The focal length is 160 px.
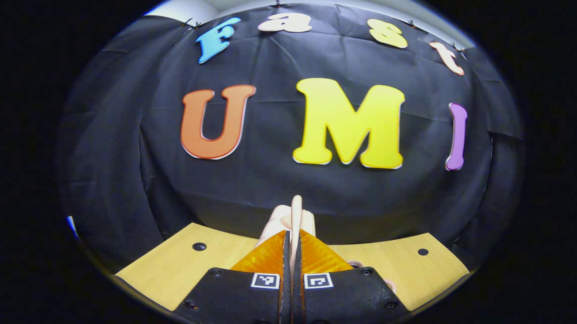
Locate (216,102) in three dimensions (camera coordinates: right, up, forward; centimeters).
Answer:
(-22.1, 20.4, 41.2)

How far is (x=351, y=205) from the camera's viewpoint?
0.399 metres

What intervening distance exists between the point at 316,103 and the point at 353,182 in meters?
0.255

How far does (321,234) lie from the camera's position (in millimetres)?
432

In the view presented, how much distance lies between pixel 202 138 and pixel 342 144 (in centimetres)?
41.1

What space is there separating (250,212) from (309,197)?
0.189 metres

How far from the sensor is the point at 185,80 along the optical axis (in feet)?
1.376

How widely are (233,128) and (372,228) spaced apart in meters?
0.548

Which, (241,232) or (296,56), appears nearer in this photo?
(296,56)

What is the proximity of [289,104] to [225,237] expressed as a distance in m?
0.534

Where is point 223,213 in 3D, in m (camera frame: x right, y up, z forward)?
(-0.219, -0.194, 0.464)

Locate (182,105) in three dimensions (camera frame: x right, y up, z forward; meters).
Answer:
(-0.384, 0.230, 0.433)

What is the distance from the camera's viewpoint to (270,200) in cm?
43.0

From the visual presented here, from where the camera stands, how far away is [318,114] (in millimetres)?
376

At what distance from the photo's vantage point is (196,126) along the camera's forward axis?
0.430m

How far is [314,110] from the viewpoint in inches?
14.78

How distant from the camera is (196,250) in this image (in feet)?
1.201

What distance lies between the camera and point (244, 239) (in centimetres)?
46.8

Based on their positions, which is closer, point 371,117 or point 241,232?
point 371,117

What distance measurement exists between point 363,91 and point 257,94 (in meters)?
0.288
